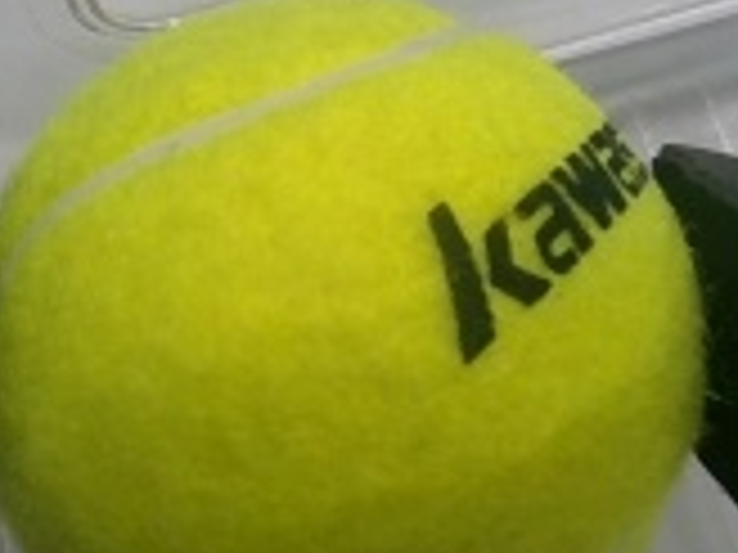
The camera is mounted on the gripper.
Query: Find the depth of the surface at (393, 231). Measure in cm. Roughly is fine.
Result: Somewhere near 8cm.
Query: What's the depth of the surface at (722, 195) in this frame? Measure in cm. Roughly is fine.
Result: The camera is 10cm from the surface at (722, 195).
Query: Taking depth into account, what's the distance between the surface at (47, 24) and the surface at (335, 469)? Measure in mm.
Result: 109mm
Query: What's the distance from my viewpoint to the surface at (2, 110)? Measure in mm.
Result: The surface at (2, 110) sits about 152mm away.
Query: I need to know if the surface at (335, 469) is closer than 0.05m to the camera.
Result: No.
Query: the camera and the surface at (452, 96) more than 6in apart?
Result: No.
